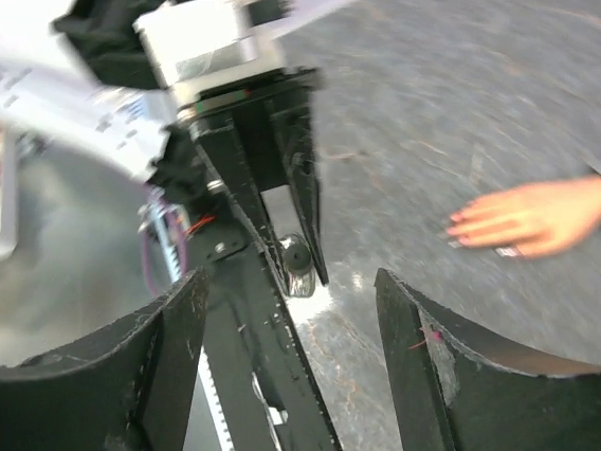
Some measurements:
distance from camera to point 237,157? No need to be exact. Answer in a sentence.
The camera depth at point 237,157 is 22cm.

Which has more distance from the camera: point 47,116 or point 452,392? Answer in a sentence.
In this photo, of point 452,392 and point 47,116, the more distant one is point 47,116.

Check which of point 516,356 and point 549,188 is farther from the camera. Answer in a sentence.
Of point 516,356 and point 549,188, the one with the larger depth is point 549,188.

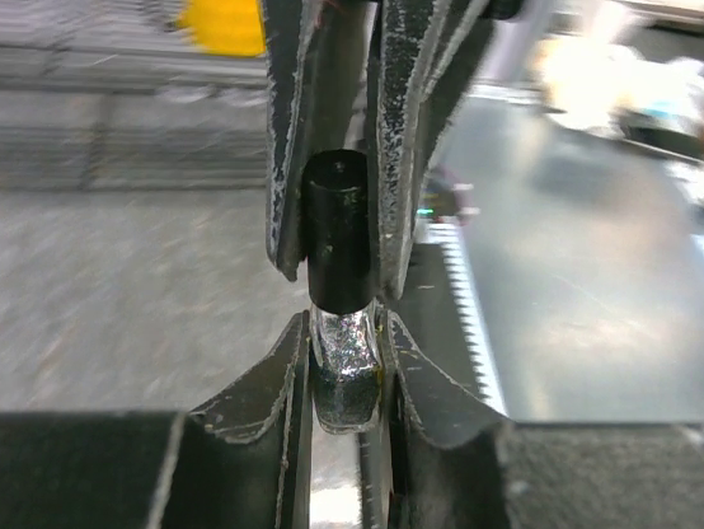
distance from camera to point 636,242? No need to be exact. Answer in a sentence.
The camera depth at point 636,242 is 62cm.

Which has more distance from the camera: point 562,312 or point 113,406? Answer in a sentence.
In this photo, of point 113,406 and point 562,312, the more distant one is point 562,312.

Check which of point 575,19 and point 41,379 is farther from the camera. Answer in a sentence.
Of point 575,19 and point 41,379, the one with the larger depth is point 575,19.

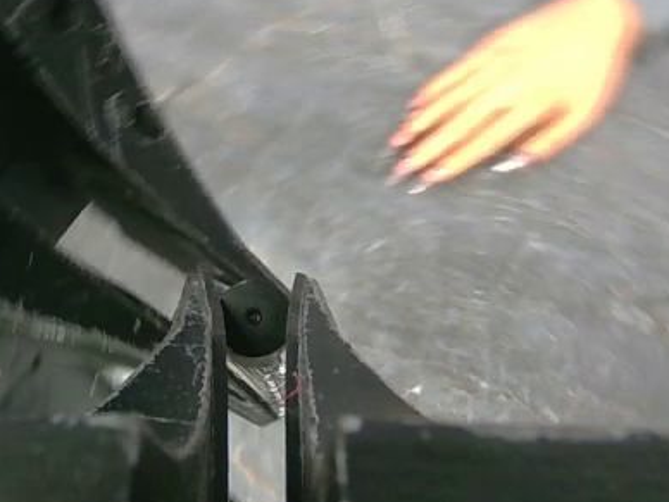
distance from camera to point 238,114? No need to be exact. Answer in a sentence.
The camera depth at point 238,114 is 47cm.

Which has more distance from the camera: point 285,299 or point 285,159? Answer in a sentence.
In this photo, of point 285,159 and point 285,299, the more distant one is point 285,159.

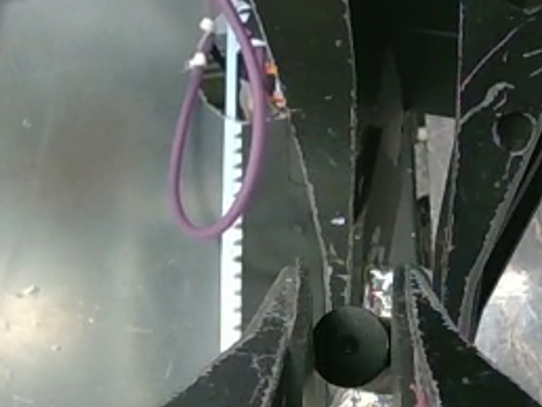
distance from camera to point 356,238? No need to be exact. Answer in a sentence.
The camera depth at point 356,238 is 18cm.

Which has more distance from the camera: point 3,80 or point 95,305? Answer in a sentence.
In this photo, of point 95,305 and point 3,80, the more distant one is point 3,80.

